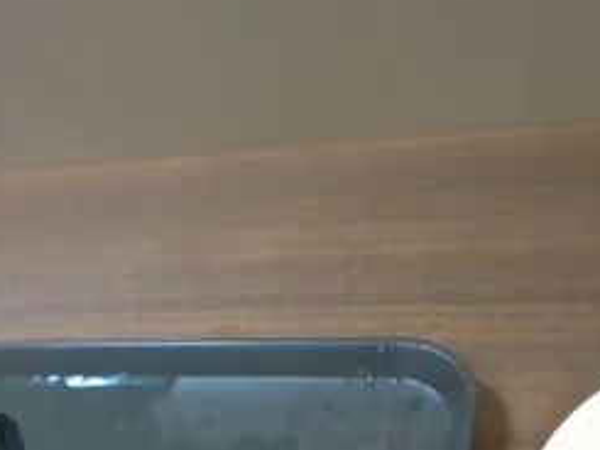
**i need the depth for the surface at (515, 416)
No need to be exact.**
Maybe 349 mm.

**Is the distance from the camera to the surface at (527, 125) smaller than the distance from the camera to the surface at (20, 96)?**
yes

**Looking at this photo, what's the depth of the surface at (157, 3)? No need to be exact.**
That's 652 mm.

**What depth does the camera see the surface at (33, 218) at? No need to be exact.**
It's about 686 mm away.

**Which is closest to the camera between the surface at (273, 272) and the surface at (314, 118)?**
The surface at (273, 272) is closer to the camera.

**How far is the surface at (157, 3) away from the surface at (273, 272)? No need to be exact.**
roughly 270 mm

